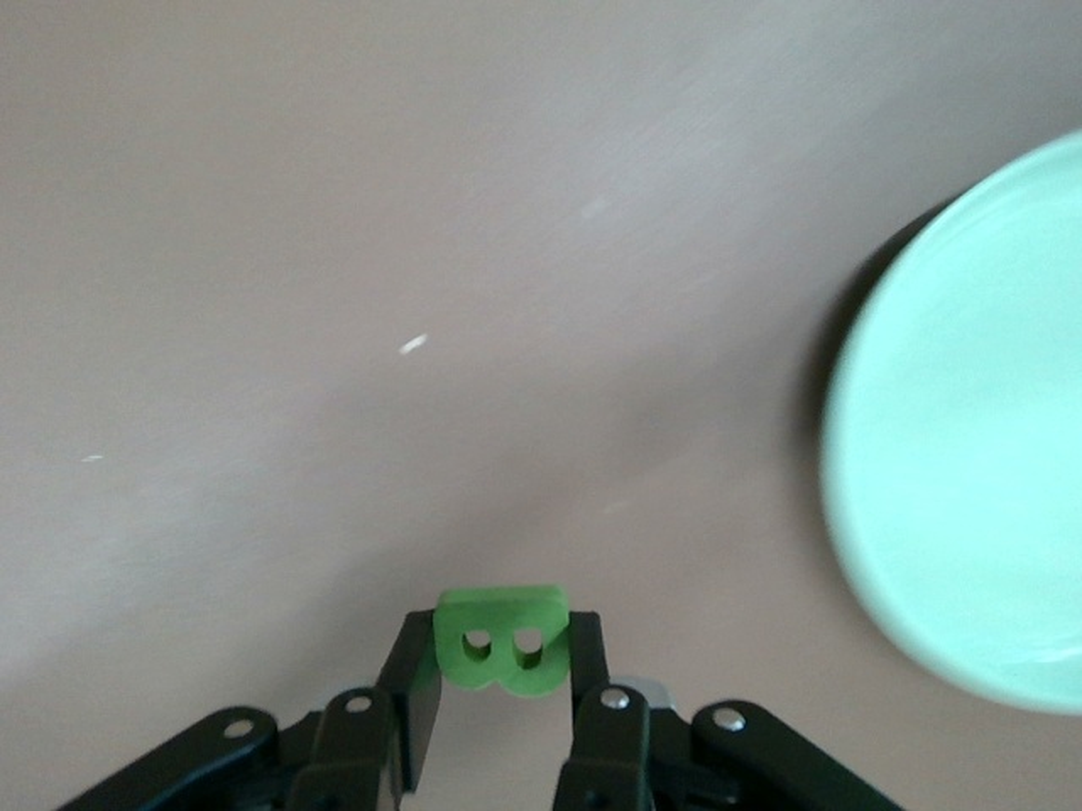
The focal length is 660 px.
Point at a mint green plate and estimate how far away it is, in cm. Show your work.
Location: (952, 423)
Edge pixels: (951, 206), (951, 680)
Apparent size = 680 − 206 = 474 px
Actual size ≈ 16.6 cm
Depth = focal length × actual size ÷ apparent size = 660 × 16.6 ÷ 474 = 23.1 cm
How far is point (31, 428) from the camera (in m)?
0.25
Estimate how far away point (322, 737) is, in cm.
10.6
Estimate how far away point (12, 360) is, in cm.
24.4
